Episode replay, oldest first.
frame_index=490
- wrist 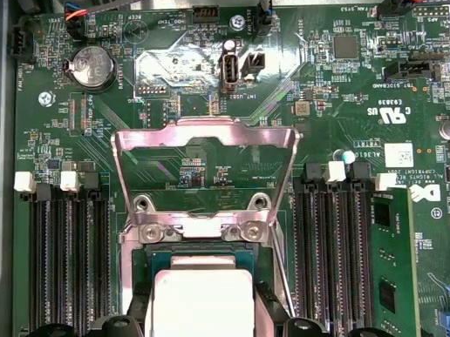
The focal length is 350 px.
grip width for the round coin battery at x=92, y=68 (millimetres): 21
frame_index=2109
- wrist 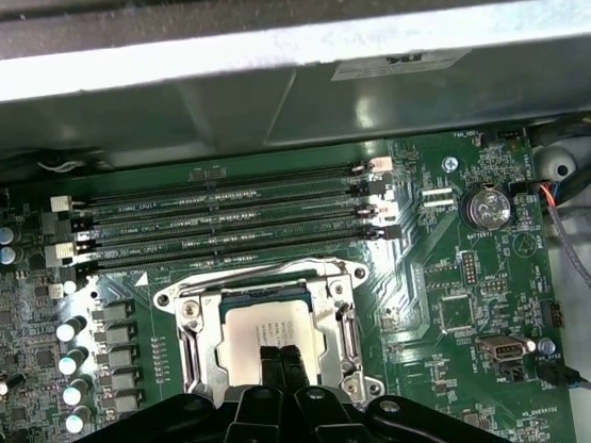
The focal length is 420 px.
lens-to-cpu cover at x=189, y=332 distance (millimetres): 194
